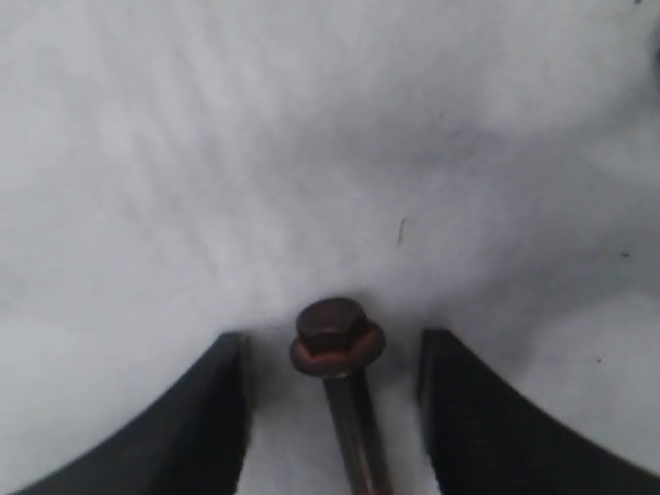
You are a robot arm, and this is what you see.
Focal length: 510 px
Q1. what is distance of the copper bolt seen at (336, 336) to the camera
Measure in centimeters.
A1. 10.0 centimeters from the camera.

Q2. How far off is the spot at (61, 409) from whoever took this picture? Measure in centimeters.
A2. About 12.0 centimeters.

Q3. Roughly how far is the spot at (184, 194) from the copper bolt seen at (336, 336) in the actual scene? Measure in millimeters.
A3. Approximately 43 millimeters.

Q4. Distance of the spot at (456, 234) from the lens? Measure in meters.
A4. About 0.111 meters.

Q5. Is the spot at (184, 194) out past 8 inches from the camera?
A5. no

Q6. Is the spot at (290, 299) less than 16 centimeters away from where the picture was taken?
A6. yes

